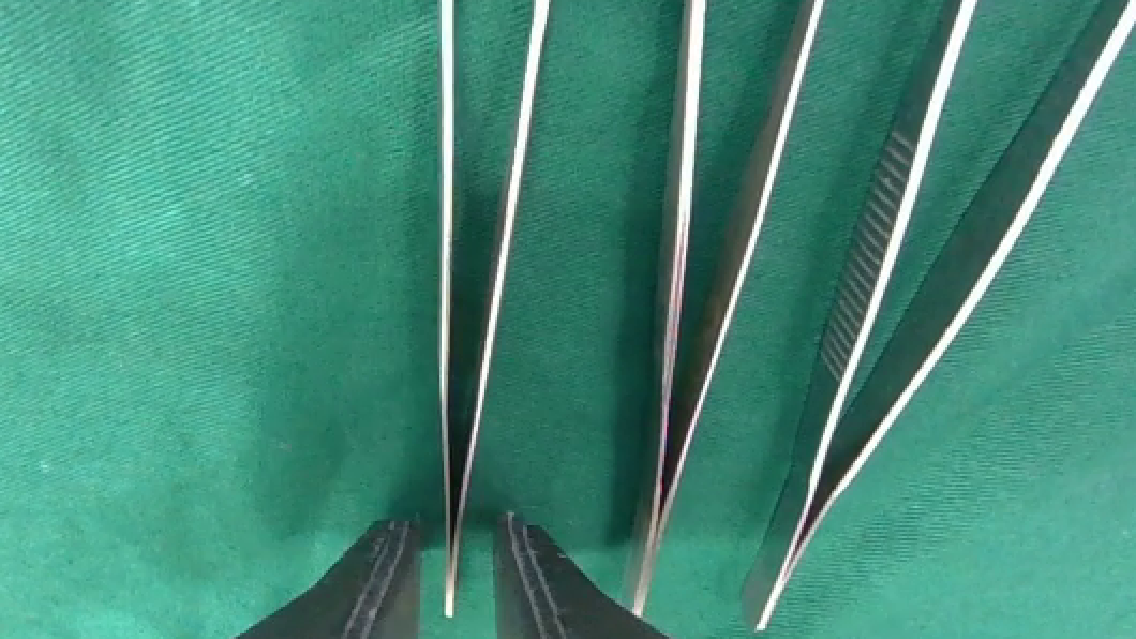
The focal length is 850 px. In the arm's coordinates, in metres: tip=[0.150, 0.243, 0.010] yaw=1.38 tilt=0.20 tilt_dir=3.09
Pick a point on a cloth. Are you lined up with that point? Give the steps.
Cloth: pixel (108, 164)
Going straight down, the gripper lands at: (442, 530)
Offset right in the image ≈ -0.043 m
Offset up in the image ≈ 0.066 m
Image right, in the arm's axes = (cos(yaw), sin(yaw)) = (cos(1.38), sin(1.38)) = (0.190, 0.982)
Image up, in the arm's axes = (-sin(yaw), cos(yaw)) = (-0.982, 0.190)
Move = offset right * image right + offset up * image up = -0.043 * (0.190, 0.982) + 0.066 * (-0.982, 0.190) = (-0.073, -0.030) m
New position = tip + move = (0.150, 0.243) + (-0.073, -0.030) = (0.077, 0.213) m
Length of the move = sqrt((-0.073)^2 + (-0.030)^2) = 0.079 m
Lined up (within 0.02 m)? 0.079 >= 0.02, so no
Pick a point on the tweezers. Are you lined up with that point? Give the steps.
Tweezers: pixel (836, 438)
Going straight down, the gripper lands at: (442, 530)
Offset right in the image ≈ 0.062 m
Offset up in the image ≈ 0.024 m
Image right, in the arm's axes = (cos(yaw), sin(yaw)) = (cos(1.38), sin(1.38)) = (0.190, 0.982)
Image up, in the arm's axes = (-sin(yaw), cos(yaw)) = (-0.982, 0.190)
Move = offset right * image right + offset up * image up = 0.062 * (0.190, 0.982) + 0.024 * (-0.982, 0.190) = (-0.012, 0.065) m
New position = tip + move = (0.150, 0.243) + (-0.012, 0.065) = (0.138, 0.308) m
Length of the move = sqrt((-0.012)^2 + 0.065^2) = 0.066 m
Lined up (within 0.02 m)? 0.066 >= 0.02, so no
